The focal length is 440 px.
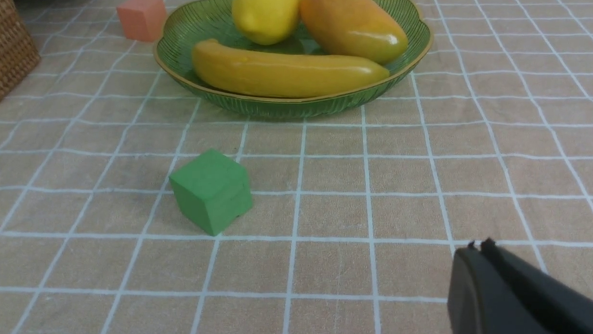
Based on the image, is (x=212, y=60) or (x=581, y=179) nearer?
(x=581, y=179)

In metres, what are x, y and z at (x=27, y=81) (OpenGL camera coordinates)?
(-0.260, 0.083, -0.435)

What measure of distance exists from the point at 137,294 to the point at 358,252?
12.9cm

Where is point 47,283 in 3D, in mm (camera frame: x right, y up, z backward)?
(-145, -68, -259)

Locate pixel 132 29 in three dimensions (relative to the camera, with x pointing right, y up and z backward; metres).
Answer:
(-0.177, 0.148, -0.482)

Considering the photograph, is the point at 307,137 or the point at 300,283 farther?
the point at 307,137

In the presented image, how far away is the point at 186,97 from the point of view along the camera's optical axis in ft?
1.301

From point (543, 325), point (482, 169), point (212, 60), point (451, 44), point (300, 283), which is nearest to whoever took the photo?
point (543, 325)

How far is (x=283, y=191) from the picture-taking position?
30.3 cm

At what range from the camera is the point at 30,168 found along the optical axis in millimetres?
337

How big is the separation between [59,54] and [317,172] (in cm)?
33.1

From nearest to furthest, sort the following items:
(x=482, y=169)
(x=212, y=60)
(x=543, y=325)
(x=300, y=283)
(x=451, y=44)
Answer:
(x=543, y=325) → (x=300, y=283) → (x=482, y=169) → (x=212, y=60) → (x=451, y=44)

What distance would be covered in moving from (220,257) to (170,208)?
0.189 ft

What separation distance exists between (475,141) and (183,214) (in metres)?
0.219

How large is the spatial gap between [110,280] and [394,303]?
163 millimetres

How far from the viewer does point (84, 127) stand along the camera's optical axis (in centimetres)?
37.2

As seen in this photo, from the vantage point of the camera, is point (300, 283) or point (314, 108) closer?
point (300, 283)

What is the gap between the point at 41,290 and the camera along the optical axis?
256mm

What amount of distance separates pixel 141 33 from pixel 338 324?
0.388m

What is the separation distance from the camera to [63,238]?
28.3 cm

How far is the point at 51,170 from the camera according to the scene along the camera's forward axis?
33.3 cm

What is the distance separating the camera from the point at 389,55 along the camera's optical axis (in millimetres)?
362

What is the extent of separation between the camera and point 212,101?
13.63 inches
